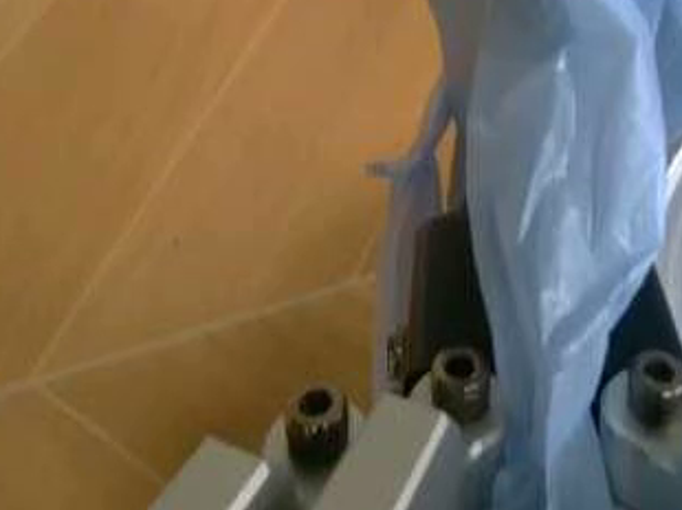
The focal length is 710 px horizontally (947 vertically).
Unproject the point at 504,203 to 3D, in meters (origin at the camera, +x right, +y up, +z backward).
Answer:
(0.020, 0.005, -0.084)

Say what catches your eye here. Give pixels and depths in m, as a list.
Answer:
- blue bag [608,108]: 0.078 m

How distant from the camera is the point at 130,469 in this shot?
45.6 centimetres

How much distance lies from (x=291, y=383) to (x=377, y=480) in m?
0.402

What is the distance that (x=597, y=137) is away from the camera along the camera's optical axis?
7.9cm

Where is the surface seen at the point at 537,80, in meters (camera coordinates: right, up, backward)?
(0.023, 0.015, -0.080)

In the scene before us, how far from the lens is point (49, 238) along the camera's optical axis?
503mm

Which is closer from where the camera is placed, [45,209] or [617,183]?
[617,183]

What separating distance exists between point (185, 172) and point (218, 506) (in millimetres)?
455

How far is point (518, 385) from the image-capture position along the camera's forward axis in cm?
9.0

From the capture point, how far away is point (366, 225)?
0.513 metres

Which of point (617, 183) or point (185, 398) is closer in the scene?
point (617, 183)

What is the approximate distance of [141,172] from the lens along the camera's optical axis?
20.55 inches

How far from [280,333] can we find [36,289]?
154 mm

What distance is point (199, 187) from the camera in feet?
1.702

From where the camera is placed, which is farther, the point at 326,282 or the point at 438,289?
the point at 326,282

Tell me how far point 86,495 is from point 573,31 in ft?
1.412

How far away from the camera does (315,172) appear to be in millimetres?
527
